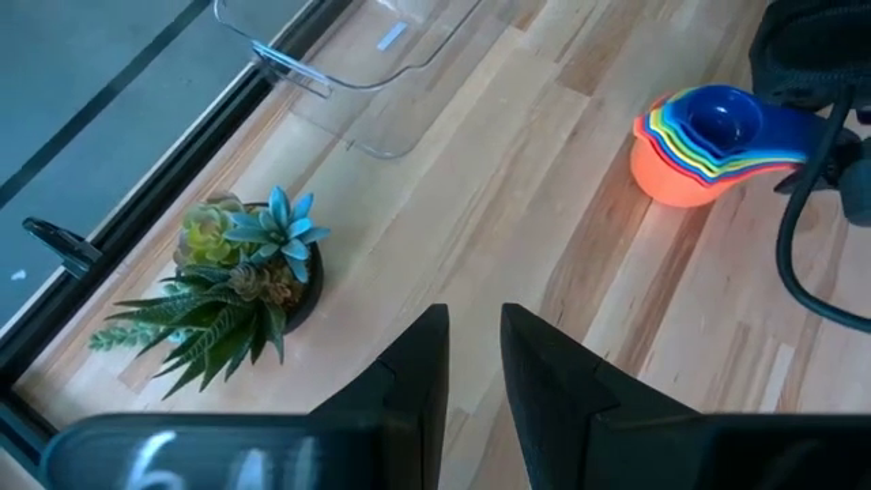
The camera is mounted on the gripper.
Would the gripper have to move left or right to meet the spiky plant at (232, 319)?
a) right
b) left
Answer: b
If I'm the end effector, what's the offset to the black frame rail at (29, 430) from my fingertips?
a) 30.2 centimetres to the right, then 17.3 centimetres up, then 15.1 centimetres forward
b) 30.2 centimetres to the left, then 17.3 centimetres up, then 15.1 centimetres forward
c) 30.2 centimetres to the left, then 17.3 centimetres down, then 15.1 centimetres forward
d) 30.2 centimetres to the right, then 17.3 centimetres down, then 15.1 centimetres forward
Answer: c
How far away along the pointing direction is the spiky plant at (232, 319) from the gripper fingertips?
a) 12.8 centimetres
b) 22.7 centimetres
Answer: a
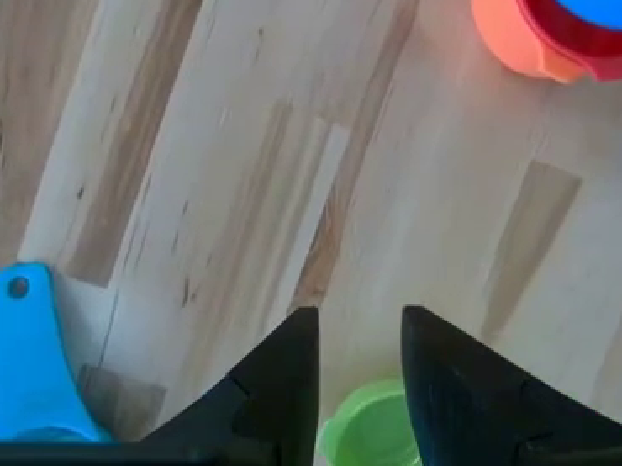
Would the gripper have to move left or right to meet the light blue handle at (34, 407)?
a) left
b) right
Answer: a
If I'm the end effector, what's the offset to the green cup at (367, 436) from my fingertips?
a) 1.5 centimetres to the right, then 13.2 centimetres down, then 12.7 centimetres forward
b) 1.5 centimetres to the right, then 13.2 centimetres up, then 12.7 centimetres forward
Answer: a
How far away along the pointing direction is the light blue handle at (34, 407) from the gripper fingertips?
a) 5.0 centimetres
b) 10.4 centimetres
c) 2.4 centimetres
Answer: b
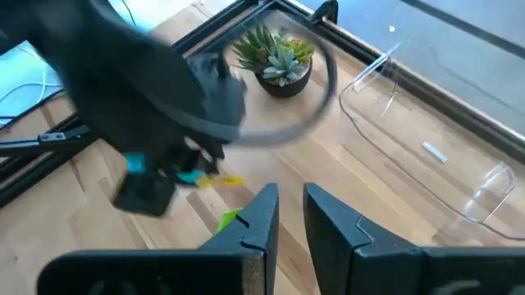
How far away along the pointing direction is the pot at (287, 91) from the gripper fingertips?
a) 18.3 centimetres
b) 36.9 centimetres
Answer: b
